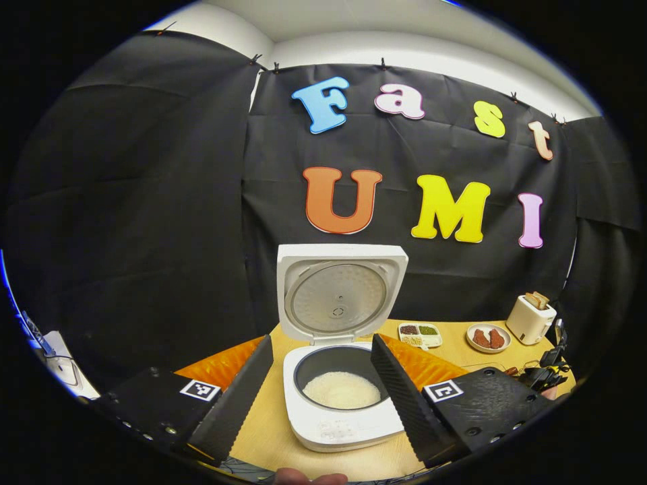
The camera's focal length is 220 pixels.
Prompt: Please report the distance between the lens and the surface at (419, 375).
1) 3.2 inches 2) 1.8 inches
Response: 1)

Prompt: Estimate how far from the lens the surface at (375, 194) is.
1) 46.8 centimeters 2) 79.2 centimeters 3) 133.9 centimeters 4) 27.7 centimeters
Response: 2)

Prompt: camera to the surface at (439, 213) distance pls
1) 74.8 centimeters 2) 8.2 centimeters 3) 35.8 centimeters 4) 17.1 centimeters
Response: 1)

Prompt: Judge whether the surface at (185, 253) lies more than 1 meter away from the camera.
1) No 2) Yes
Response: 1)

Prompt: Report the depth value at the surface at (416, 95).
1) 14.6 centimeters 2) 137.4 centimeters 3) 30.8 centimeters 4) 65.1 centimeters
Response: 4)

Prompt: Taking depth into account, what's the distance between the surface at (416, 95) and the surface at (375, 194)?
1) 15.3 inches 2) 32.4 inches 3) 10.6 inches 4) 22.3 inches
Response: 4)

